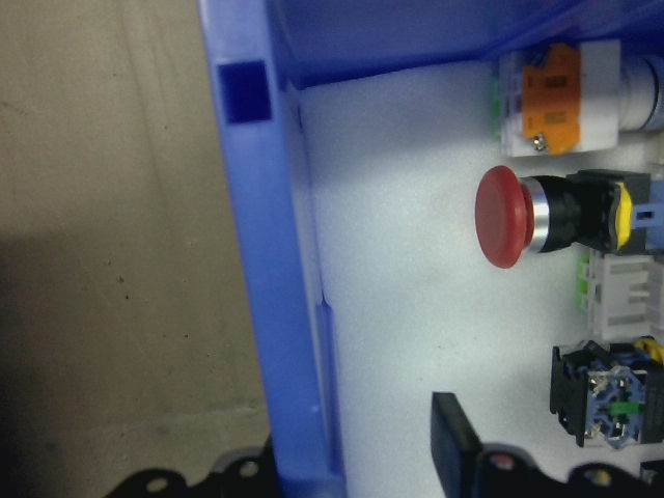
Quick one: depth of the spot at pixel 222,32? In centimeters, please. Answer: approximately 8.0 centimeters
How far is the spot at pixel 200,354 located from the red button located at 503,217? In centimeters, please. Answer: approximately 15.5 centimeters
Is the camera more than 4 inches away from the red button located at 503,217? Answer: yes
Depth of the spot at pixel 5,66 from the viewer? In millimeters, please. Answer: approximately 205 millimeters
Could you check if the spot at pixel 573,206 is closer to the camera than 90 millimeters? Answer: no
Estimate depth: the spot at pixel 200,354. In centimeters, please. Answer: approximately 23.6 centimeters
